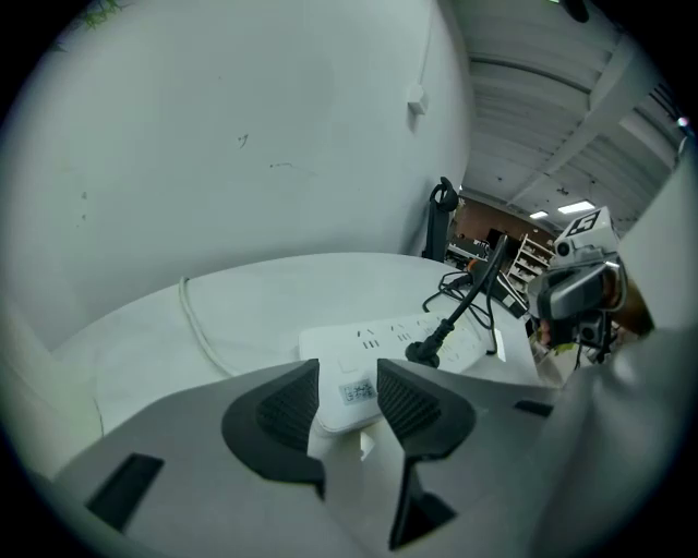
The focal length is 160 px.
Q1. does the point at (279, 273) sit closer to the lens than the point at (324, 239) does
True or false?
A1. true

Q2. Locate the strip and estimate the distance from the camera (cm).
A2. (393, 347), 15.1 centimetres

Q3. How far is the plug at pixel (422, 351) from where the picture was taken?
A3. 12.6 centimetres

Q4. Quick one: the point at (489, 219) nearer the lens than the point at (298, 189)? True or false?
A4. false

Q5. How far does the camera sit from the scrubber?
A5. not in this picture

